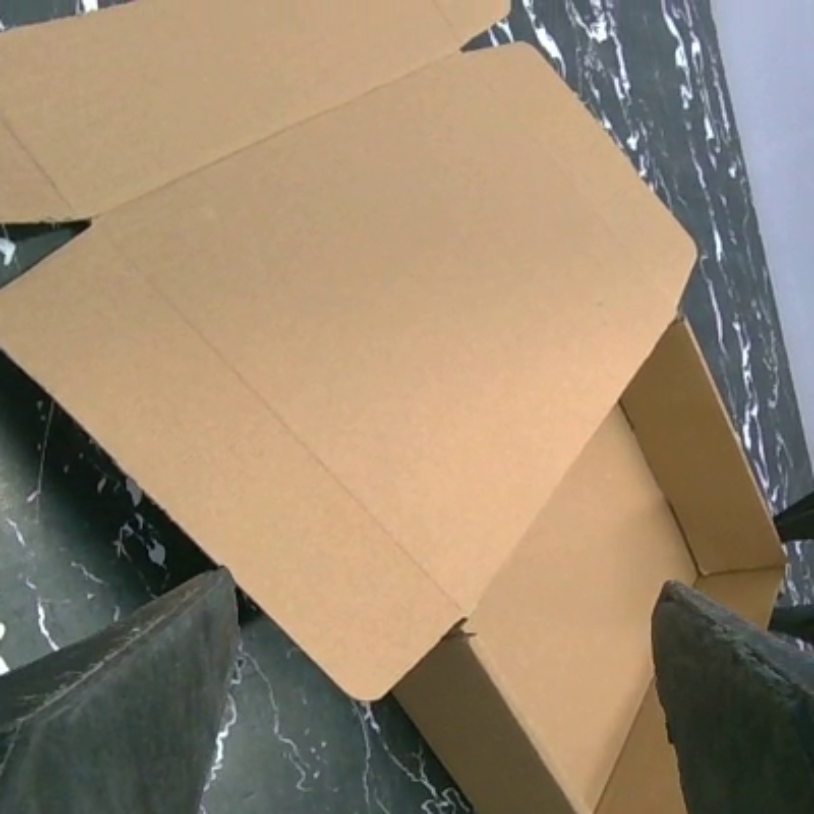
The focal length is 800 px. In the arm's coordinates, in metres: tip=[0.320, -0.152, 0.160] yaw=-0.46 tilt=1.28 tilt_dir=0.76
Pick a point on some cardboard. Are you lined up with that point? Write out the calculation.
Cardboard: at (363, 300)
Going straight down, the gripper lands at: (88, 629)
Gap right in the picture ≈ 0.076 m
Gap up in the picture ≈ 0.128 m
Picture right, in the arm's axes = (cos(yaw), sin(yaw)) = (cos(-0.46), sin(-0.46)) = (0.896, -0.444)
Picture up, in the arm's axes = (-sin(yaw), cos(yaw)) = (0.444, 0.896)
Move = gap right · picture right + gap up · picture up = 0.076 · (0.896, -0.444) + 0.128 · (0.444, 0.896) = (0.125, 0.081) m
New position = tip + move = (0.320, -0.152) + (0.125, 0.081) = (0.445, -0.071) m
Distance to move = √(0.125² + 0.081²) = 0.149 m
Lined up (within 0.02 m)? 0.149 ≥ 0.02, so no
